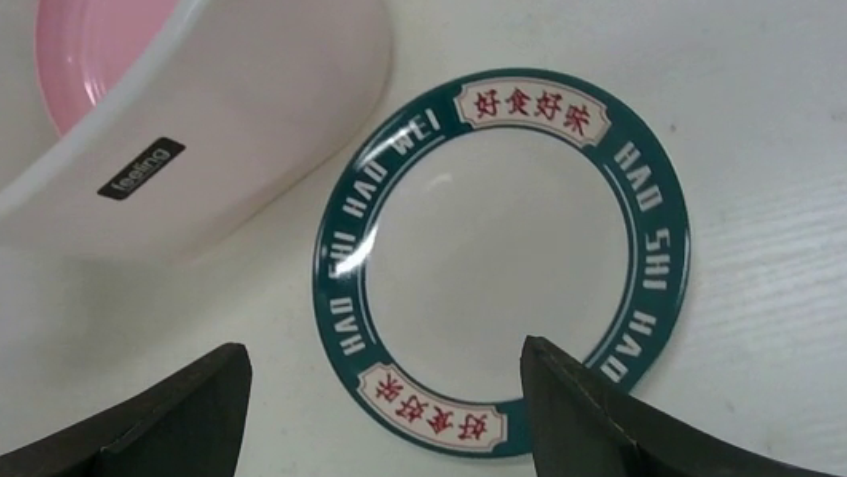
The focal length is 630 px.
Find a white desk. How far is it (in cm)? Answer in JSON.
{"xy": [787, 77], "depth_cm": 25.6}
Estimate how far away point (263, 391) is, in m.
0.34
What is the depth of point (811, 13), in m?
0.26
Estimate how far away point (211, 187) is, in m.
0.33
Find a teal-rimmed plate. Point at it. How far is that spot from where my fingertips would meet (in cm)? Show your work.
Where the fingertips would meet: pixel (384, 354), depth ≈ 14.9 cm
Teal-rimmed plate: pixel (498, 260), depth ≈ 29.4 cm
Ahead = object depth − fingertip depth = 29.4 − 14.9 = 14.5 cm
Right of the fingertips ≈ 4.8 cm
Down from the fingertips ≈ -2.5 cm
Total distance = √(ahead² + right² + down²) = √(14.5² + 4.8² + (-2.5)²) = 15.5 cm
